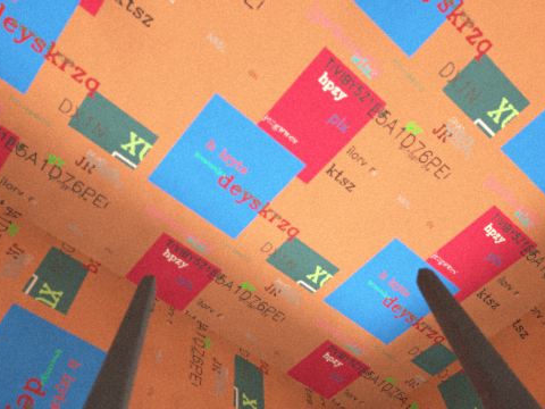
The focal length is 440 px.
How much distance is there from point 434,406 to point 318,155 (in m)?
0.125

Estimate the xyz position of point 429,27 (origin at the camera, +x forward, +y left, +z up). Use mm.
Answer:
(133, -46, 52)

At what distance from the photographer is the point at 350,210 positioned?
6.33 inches

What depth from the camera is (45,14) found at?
0.124m

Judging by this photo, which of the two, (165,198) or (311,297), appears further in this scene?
(311,297)

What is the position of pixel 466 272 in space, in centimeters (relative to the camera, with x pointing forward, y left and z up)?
(17.7, -7.5, -2.6)

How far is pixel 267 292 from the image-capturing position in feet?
0.579

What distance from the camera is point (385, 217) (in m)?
0.163

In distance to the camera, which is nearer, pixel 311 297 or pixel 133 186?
pixel 133 186

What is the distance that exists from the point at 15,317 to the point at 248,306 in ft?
0.280

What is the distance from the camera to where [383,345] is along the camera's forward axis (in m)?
0.194

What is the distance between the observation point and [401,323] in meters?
0.188

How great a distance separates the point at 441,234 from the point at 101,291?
0.413 ft

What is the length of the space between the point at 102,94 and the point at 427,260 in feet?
0.430

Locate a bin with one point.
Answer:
(243,199)

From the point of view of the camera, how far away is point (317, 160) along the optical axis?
0.151 m

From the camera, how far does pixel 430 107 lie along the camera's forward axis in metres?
0.144
